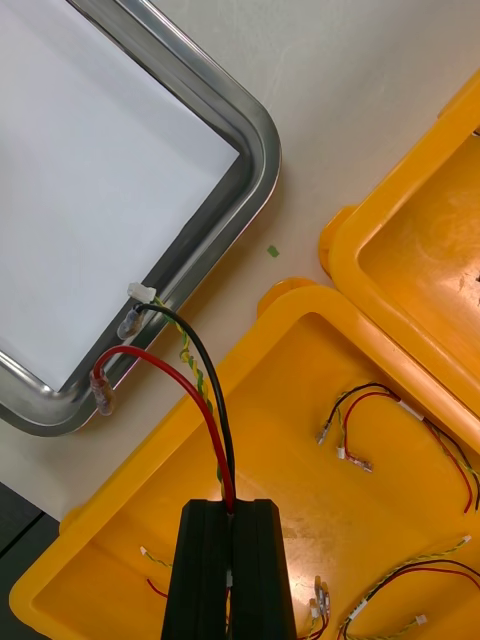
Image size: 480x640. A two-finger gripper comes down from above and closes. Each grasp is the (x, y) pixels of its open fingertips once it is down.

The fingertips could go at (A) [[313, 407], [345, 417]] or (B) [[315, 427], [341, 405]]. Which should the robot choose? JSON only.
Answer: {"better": "A", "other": "slips"}

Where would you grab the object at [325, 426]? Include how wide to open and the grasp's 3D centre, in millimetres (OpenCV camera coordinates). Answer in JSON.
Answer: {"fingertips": [[312, 402], [347, 421]], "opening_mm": 30, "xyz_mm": [72, 68, 289]}

